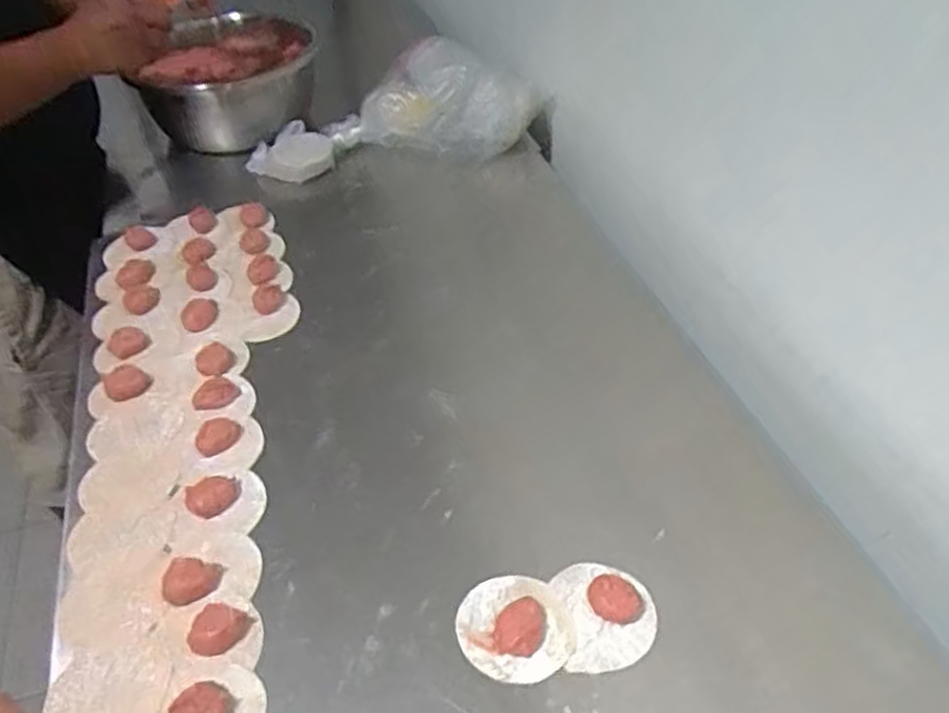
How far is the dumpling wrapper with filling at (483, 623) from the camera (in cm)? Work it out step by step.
Endpoints: (454, 628), (573, 628)
Physical span: about 8.6 cm
Span in pixels = 573 - 454 = 119 px
Focal length: about 750 px
Distance from the camera = focal length * physical span / span in pixels = 750 * 8.6 / 119 = 54.2 cm
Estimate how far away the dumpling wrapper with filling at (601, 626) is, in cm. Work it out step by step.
Endpoints: (597, 563), (597, 674)
Physical span: about 8.2 cm
Span in pixels = 674 - 563 = 111 px
Distance from the camera = focal length * physical span / span in pixels = 750 * 8.2 / 111 = 55.4 cm
